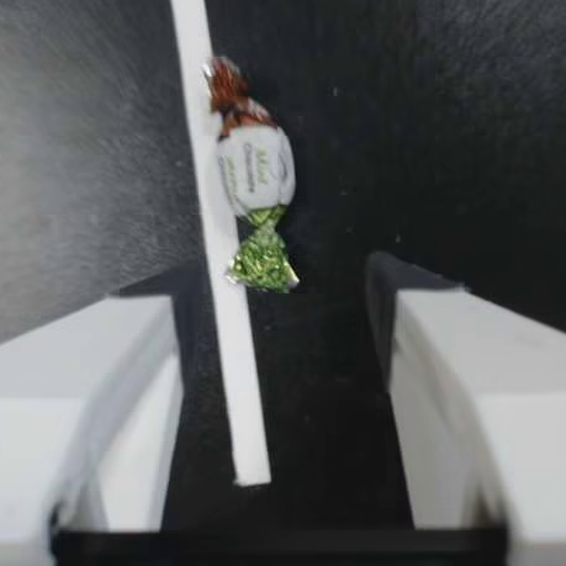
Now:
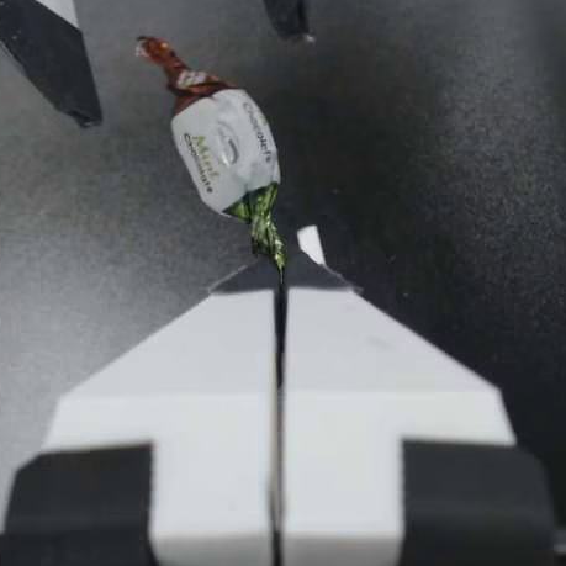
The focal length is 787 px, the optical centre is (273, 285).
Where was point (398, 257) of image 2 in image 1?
[337, 53]
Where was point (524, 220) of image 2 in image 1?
[544, 11]
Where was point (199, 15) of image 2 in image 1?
out of view
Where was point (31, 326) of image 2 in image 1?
out of view
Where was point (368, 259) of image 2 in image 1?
[288, 53]
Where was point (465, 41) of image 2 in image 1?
out of view
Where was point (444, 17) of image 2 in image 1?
out of view
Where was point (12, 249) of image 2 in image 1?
out of view
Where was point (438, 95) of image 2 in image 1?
out of view
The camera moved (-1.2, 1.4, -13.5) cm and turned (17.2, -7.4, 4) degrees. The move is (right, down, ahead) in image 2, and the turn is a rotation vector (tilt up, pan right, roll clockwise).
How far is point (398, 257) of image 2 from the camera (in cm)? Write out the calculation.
Same point in image 1: (337, 53)
Lens distortion: small
Without the rotation = (337, 53) rotated by (-17.2, 7.4, -4) degrees = (429, 287)
Parallax in x = 429 − 398 = 31 px
Pixels from centre = 429 − 273 = 156 px
Depth = (focal length × move right − pixels from centre × move ahead) ÷ parallax = (787 × (-1.2) − 156 × (-13.5)) ÷ 31 = (-944.4 − (-2106)) ÷ 31 = 1161.6 ÷ 31 = 37.5 cm
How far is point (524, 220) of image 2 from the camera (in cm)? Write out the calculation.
Same point in image 1: (544, 11)
Lens distortion: small
Without the rotation = (544, 11) rotated by (-17.2, 7.4, -4) degrees = (632, 229)
Parallax in x = 632 − 524 = 108 px
Pixels from centre = 632 − 273 = 359 px
Depth = (focal length × move right − pixels from centre × move ahead) ÷ parallax = (787 × (-1.2) − 359 × (-13.5)) ÷ 108 = (-944.4 − (-4846.5)) ÷ 108 = 3902.1 ÷ 108 = 36.1 cm
